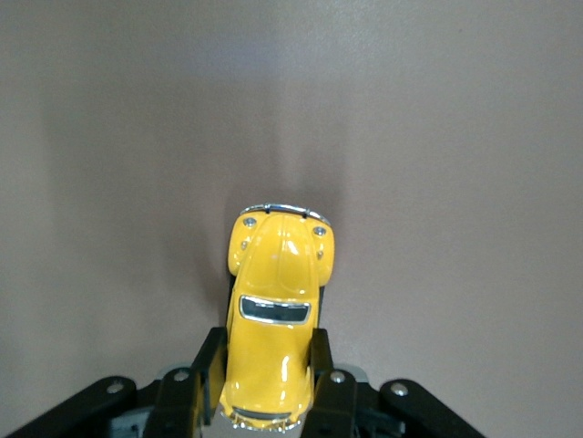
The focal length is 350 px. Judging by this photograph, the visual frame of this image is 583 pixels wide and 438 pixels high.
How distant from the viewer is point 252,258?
0.484 feet

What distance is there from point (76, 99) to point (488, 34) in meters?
0.192

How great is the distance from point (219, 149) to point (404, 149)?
0.088 m

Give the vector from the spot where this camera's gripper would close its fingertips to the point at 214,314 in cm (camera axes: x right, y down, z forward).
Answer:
(-2.9, -1.3, 1.2)

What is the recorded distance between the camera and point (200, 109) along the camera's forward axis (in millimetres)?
161

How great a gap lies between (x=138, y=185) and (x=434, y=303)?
0.159 meters

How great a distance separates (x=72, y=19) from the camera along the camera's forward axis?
0.151 metres

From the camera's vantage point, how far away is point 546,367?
0.194 meters

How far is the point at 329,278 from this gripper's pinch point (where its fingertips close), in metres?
0.043

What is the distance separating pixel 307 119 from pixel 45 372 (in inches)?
7.10

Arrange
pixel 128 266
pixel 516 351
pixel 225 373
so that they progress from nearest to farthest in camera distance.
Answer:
pixel 225 373, pixel 128 266, pixel 516 351

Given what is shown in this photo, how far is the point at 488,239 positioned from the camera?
0.180 m

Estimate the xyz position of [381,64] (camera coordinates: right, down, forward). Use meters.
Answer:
(0.041, -0.072, 0.163)

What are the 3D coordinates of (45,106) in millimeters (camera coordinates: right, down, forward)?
(-111, -51, 156)

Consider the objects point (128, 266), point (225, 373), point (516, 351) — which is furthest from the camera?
point (516, 351)

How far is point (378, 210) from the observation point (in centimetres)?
17.3

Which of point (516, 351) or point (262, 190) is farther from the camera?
point (516, 351)

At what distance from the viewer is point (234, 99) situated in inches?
6.34

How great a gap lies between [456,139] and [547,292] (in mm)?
98

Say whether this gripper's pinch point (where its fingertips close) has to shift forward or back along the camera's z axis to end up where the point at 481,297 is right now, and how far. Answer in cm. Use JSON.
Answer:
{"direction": "forward", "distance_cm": 2.0}

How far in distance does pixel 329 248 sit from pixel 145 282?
9.1cm

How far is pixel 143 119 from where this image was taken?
160 mm

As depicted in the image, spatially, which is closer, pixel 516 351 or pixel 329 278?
pixel 329 278

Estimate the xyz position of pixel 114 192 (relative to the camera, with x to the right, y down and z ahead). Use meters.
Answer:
(-0.084, -0.013, 0.164)

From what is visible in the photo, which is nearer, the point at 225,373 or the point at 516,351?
the point at 225,373

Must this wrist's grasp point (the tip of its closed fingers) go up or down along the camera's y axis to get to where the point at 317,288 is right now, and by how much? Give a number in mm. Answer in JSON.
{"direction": "up", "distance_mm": 31}

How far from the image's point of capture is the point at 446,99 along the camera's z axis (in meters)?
0.167
